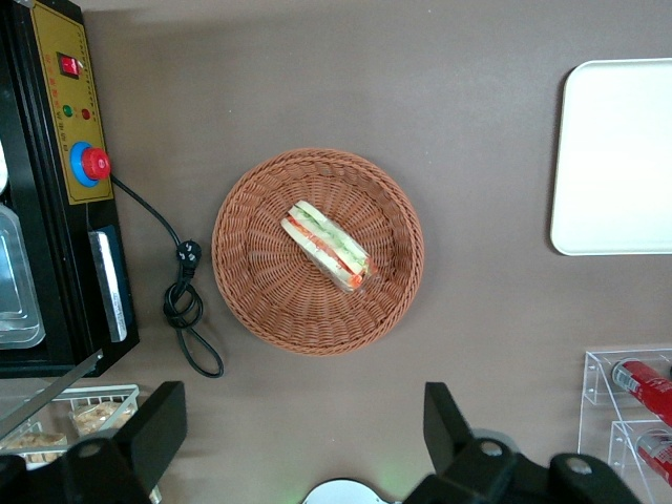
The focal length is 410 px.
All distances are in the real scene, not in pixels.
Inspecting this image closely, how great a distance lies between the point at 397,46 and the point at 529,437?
64.6cm

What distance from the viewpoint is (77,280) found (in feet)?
1.67

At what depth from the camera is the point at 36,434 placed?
0.68 meters

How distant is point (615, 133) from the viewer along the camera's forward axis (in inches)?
22.11

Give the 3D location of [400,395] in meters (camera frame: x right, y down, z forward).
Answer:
(0.101, 0.226, 0.668)

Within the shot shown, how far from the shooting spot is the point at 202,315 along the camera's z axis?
64.5 cm

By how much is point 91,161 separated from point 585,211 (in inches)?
26.83

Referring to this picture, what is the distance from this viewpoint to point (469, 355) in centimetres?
64.8

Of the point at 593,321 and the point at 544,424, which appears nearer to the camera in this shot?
the point at 593,321

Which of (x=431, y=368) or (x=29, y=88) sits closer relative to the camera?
(x=29, y=88)

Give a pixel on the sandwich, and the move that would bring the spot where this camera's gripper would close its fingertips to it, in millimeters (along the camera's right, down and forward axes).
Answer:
[327, 247], offset (-3, -66, 353)

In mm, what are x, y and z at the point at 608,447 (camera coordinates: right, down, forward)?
(450, 318, 676)

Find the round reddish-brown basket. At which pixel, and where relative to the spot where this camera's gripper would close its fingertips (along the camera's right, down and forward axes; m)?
(263, 294), offset (-0.103, 0.003, 0.454)

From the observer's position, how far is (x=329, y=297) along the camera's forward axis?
2.025 ft

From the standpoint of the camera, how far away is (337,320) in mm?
619

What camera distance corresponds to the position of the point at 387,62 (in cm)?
55.3

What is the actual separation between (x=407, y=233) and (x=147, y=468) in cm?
47.1

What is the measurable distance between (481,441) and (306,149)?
467mm

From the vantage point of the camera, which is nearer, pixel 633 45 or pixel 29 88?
pixel 29 88
